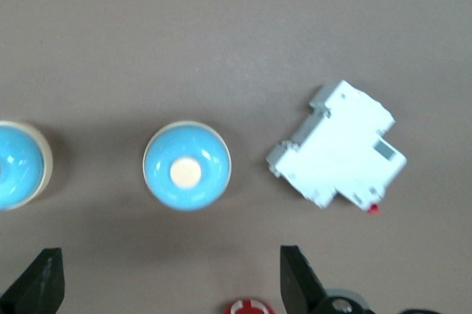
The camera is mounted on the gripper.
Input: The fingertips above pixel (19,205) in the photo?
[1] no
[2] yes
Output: 1
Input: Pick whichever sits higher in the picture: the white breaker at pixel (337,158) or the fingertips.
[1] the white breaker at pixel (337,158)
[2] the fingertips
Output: 1
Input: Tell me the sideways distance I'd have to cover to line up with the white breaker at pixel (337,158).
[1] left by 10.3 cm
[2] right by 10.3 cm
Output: 2
